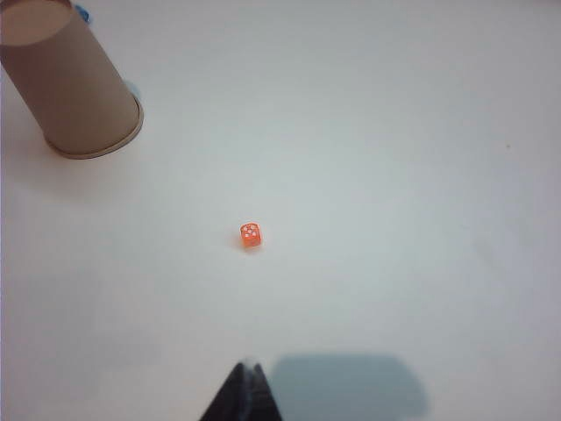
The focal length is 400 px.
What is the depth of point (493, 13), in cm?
38.1
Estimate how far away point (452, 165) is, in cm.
29.9
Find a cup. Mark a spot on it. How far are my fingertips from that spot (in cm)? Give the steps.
Where the fingertips would meet: at (248, 364), depth ≈ 9.6 cm
Cup: at (74, 88), depth ≈ 25.9 cm
Ahead = object depth - fingertip depth = 25.9 - 9.6 = 16.3 cm
Right of the fingertips ≈ -12.7 cm
Down from the fingertips ≈ -11.5 cm
Straight-line distance = √(ahead² + right² + down²) = √(16.3² + (-12.7)² + (-11.5)²) = 23.6 cm
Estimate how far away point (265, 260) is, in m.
0.26
